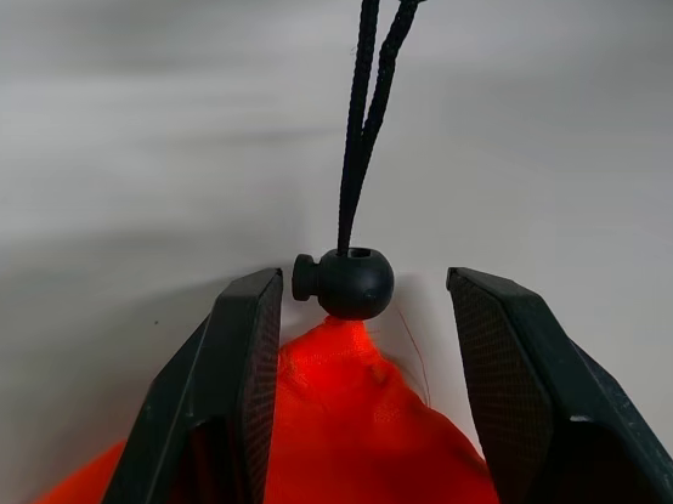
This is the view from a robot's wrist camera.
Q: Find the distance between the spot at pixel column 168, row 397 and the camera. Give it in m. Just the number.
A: 0.063
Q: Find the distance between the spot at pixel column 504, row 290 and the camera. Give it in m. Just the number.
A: 0.081
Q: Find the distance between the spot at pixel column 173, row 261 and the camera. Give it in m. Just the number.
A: 0.126
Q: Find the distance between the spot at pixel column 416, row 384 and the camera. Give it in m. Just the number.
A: 0.108
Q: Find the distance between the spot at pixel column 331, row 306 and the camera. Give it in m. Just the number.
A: 0.104
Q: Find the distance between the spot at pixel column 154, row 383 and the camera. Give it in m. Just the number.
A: 0.065
